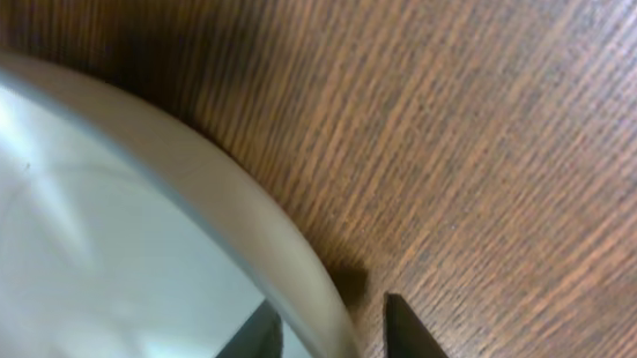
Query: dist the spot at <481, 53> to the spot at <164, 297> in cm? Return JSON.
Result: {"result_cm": 12.1}
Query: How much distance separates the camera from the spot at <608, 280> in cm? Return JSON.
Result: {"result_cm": 9.2}
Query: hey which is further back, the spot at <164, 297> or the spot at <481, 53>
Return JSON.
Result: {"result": "spot at <164, 297>"}
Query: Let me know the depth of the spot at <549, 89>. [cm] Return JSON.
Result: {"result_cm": 8.0}
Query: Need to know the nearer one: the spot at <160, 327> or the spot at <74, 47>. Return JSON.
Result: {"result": "spot at <74, 47>"}
